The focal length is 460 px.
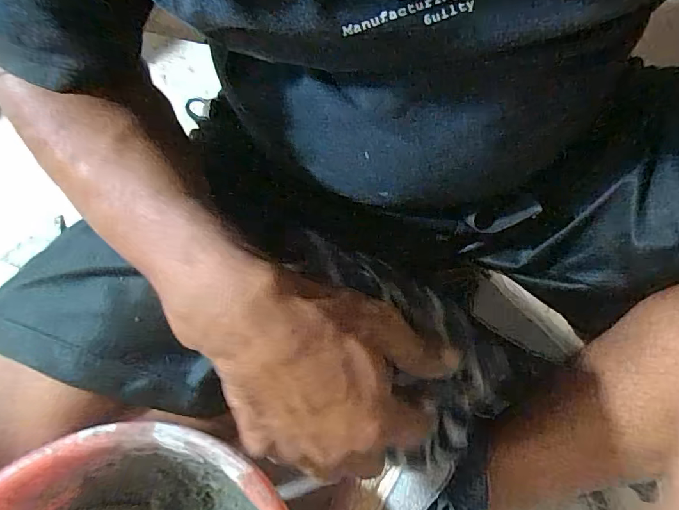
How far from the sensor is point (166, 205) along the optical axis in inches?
9.61

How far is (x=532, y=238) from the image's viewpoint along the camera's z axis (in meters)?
0.389

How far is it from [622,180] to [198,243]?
0.306 m

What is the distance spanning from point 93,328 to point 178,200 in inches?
6.04

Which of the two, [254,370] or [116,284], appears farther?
[116,284]

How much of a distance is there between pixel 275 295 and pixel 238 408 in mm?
69

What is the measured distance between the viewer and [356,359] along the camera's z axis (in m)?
0.229

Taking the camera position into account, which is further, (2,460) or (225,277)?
(2,460)

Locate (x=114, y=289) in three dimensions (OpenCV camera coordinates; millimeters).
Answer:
(-169, 25, 350)

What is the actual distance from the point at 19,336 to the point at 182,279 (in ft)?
0.596

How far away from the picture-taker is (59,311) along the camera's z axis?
0.340m

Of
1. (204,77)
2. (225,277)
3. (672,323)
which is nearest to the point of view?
(225,277)

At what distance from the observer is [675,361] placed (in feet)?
0.985

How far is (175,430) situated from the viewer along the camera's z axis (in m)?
0.310

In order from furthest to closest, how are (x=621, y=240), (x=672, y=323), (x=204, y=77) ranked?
(x=204, y=77)
(x=621, y=240)
(x=672, y=323)

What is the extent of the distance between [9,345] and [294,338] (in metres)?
0.233

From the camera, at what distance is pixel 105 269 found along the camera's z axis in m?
0.356

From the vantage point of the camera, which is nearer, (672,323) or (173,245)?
(173,245)

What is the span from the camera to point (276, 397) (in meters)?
0.232

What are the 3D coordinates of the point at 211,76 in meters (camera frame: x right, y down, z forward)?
(-0.204, -0.284, 0.732)

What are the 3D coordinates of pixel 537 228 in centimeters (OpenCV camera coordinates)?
(16.5, -2.2, 37.9)

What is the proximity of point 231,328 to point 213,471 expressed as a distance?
0.513 feet

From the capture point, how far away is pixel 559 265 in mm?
394
